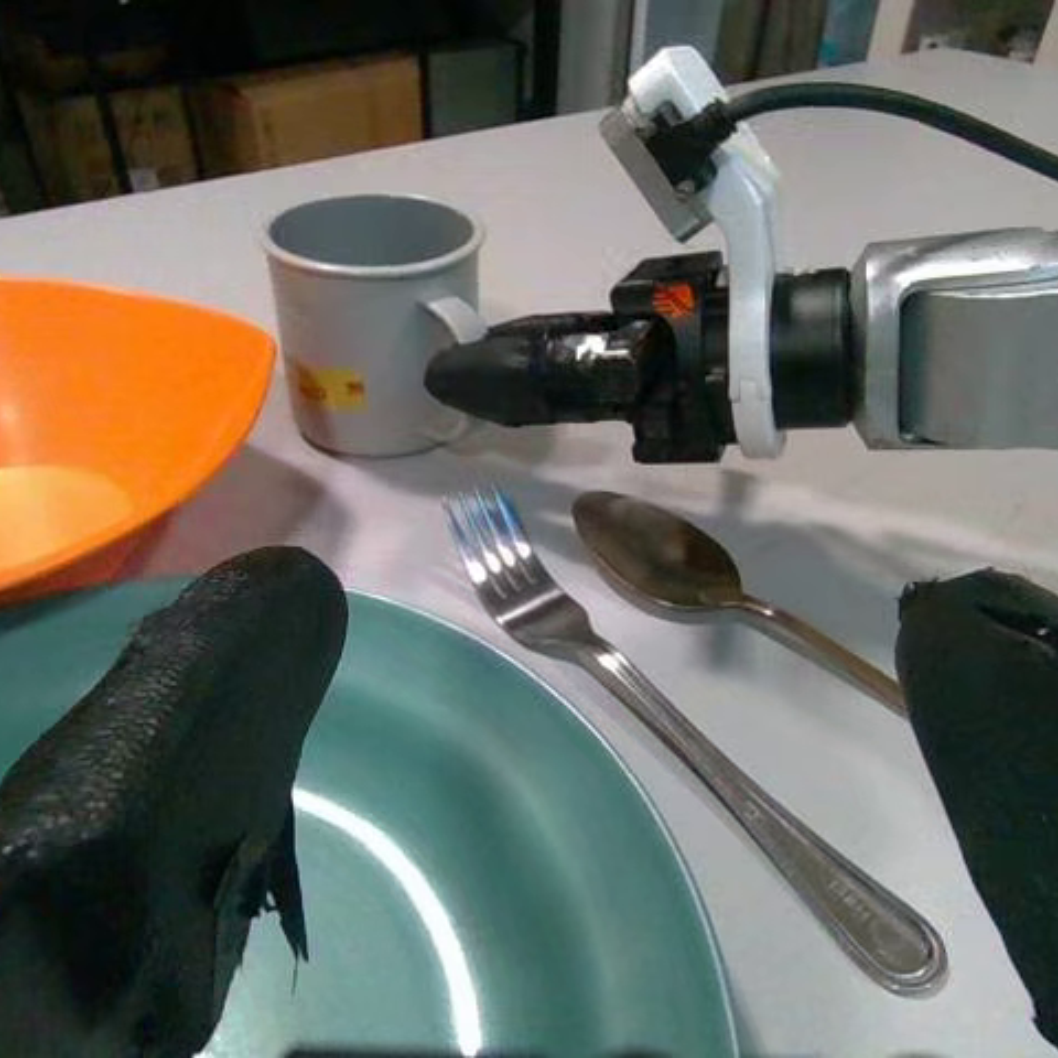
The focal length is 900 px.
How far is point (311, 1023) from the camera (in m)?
0.185
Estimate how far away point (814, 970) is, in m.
0.199
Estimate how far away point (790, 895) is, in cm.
21.3
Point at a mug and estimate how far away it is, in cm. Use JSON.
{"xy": [371, 270], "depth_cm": 29.8}
